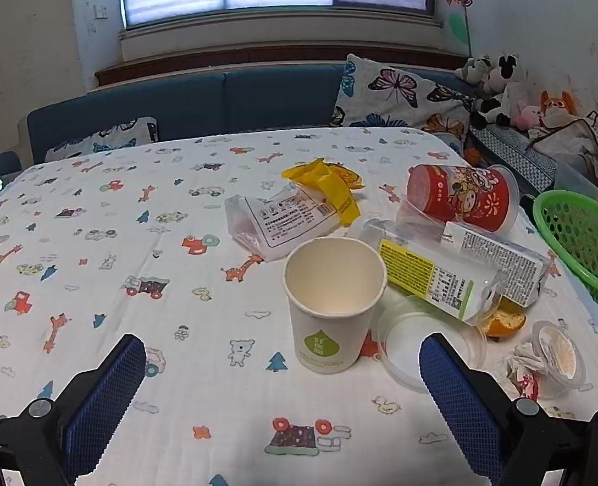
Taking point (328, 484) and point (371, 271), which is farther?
point (371, 271)

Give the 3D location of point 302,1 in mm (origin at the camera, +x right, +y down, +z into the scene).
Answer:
(44, -1493, 1712)

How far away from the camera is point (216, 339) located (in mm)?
269

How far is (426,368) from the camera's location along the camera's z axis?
0.352 ft

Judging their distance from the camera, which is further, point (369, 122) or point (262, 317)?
point (369, 122)

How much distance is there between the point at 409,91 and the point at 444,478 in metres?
1.349

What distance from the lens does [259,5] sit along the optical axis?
170.4 centimetres

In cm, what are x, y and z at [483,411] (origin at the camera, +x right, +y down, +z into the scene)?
(4.7, 4.2, 6.8)

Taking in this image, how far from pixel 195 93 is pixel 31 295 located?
120.1 cm

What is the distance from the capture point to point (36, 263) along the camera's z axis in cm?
34.6

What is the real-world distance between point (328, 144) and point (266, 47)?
1.148 meters

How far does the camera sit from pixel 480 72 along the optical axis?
1.240 m

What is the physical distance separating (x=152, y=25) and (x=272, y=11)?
748 mm

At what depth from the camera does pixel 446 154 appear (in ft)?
1.934

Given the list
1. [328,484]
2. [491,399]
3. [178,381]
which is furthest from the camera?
[178,381]

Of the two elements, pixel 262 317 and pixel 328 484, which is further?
pixel 262 317

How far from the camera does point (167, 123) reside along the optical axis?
131.4 centimetres

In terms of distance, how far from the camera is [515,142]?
1.084 m

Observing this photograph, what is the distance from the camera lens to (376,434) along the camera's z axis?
0.200 m

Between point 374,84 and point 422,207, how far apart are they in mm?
1076

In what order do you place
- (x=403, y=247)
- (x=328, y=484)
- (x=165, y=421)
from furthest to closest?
(x=403, y=247), (x=165, y=421), (x=328, y=484)

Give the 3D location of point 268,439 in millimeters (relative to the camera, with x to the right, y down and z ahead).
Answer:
(-19, 132, 200)

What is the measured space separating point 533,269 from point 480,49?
66.93 inches
